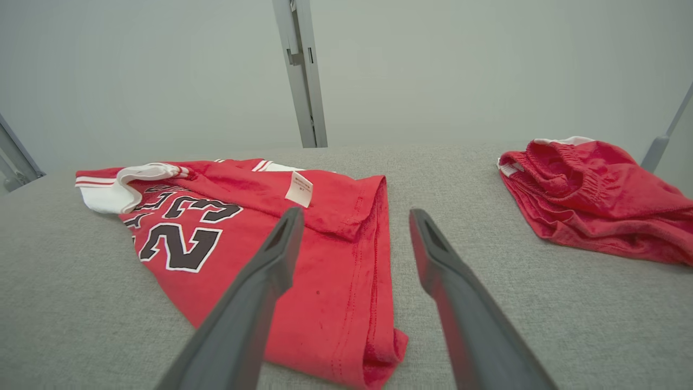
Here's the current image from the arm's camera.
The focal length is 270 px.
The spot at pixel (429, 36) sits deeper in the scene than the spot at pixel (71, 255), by 34.4 centimetres.
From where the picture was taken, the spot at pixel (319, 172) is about 32.6 centimetres away.
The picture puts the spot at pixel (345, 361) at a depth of 15.0 centimetres.
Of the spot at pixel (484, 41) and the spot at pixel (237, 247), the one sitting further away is the spot at pixel (484, 41).
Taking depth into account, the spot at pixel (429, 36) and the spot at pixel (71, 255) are 73.9 centimetres apart.
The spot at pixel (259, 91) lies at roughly 71.0 centimetres from the camera.
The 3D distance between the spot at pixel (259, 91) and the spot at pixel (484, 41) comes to 56.9 centimetres.
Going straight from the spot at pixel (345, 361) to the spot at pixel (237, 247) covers 13.5 centimetres.
